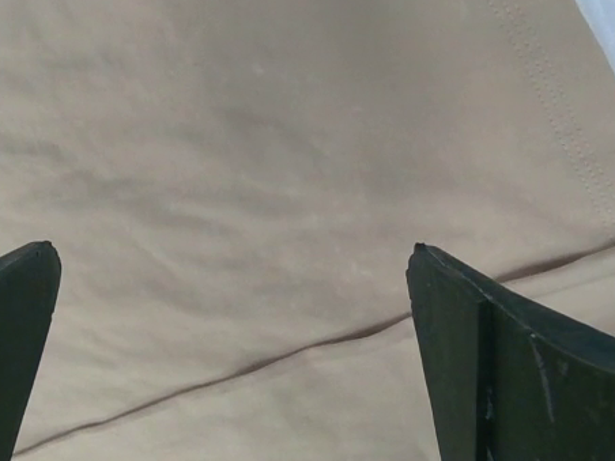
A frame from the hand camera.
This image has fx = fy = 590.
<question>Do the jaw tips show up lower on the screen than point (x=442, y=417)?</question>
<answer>No.</answer>
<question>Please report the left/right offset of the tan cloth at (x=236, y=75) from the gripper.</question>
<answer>Maybe 1 millimeter right.</answer>
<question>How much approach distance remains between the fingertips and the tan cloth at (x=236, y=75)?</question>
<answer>89 millimeters forward.</answer>
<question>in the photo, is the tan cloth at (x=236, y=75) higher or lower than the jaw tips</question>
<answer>In the photo, the tan cloth at (x=236, y=75) appears higher than the jaw tips.</answer>
